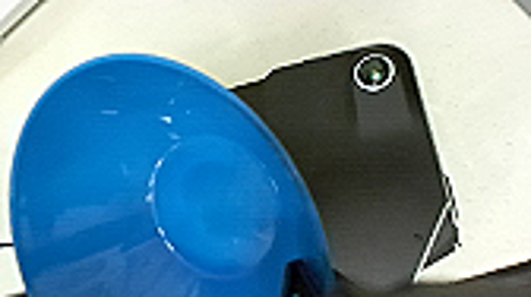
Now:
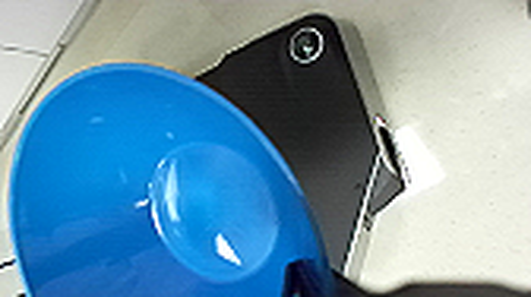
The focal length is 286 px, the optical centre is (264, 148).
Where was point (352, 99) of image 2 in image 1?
[420, 137]
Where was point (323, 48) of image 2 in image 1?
[393, 79]
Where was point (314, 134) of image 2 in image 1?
[370, 168]
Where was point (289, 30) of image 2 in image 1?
[356, 54]
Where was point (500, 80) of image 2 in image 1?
out of view
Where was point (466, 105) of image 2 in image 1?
[504, 172]
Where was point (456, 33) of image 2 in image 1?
[500, 98]
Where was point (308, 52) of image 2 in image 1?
[375, 80]
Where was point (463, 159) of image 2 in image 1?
[496, 229]
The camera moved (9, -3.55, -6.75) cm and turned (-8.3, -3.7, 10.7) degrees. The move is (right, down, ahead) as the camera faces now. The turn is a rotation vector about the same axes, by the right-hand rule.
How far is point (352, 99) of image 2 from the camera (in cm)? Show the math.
Match in image 1: (420, 137)
Lens distortion: small
Corrected for the turn = (420, 137) rotated by (8.3, 3.7, -10.7) degrees = (440, 61)
Parallax in x = 440 - 352 = 88 px
Pixels from centre = 440 - 264 = 176 px
Depth = (focal length * move right - pixels from centre * move ahead) / parallax = (286 * 9 - 176 * (-6.75)) / 88 = (2574 - (-1188)) / 88 = 3762 / 88 = 42.8 cm
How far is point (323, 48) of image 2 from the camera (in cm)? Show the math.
Match in image 1: (393, 79)
Lens distortion: small
Corrected for the turn = (393, 79) rotated by (8.3, 3.7, -10.7) degrees = (403, 3)
Parallax in x = 403 - 323 = 80 px
Pixels from centre = 403 - 264 = 139 px
Depth = (focal length * move right - pixels from centre * move ahead) / parallax = (286 * 9 - 139 * (-6.75)) / 80 = (2574 - (-938.25)) / 80 = 3512.25 / 80 = 43.9 cm
